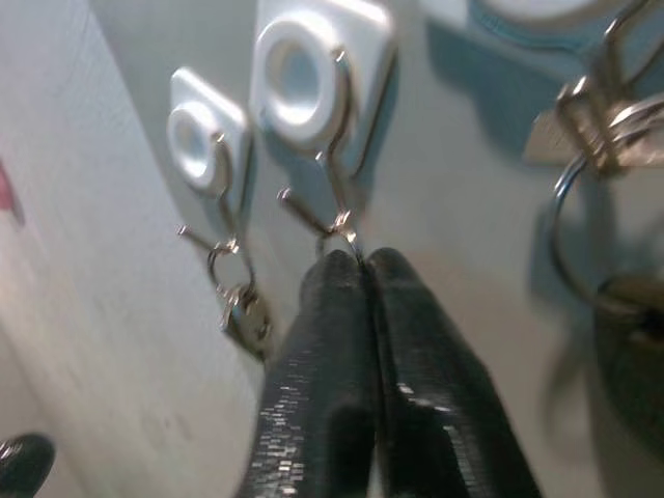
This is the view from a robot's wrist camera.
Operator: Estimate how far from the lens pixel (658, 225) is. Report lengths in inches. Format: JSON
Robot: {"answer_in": 3}
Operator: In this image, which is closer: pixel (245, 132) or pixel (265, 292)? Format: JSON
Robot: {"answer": "pixel (245, 132)"}
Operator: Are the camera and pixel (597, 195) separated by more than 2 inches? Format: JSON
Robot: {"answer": true}
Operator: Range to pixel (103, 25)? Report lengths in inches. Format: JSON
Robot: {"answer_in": 8}
